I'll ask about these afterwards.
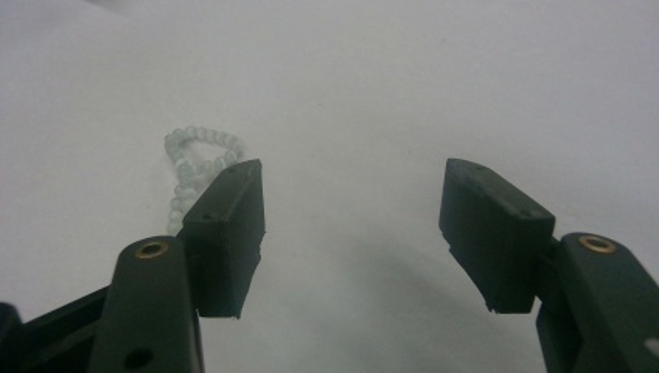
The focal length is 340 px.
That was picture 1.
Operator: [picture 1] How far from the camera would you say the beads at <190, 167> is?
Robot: 151 millimeters.
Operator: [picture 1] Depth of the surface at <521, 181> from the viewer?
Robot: 146 millimeters.
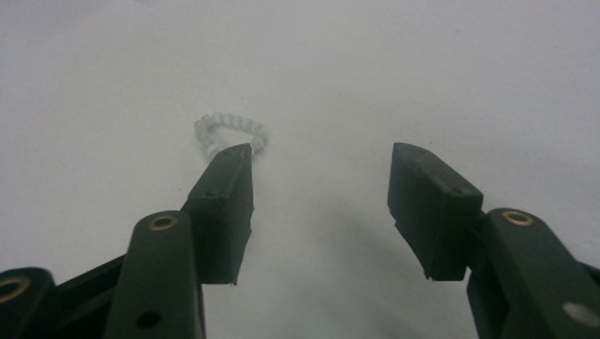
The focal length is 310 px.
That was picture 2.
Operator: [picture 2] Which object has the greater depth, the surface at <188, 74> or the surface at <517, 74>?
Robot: The surface at <188, 74>.
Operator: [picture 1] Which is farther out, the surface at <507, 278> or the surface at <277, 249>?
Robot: The surface at <277, 249>.
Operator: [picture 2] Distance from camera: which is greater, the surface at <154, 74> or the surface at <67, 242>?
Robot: The surface at <154, 74>.
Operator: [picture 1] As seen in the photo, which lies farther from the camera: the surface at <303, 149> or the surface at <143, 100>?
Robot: The surface at <143, 100>.
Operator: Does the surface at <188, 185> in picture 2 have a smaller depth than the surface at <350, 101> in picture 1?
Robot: Yep.
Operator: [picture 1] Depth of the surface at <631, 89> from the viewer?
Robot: 168 millimeters.
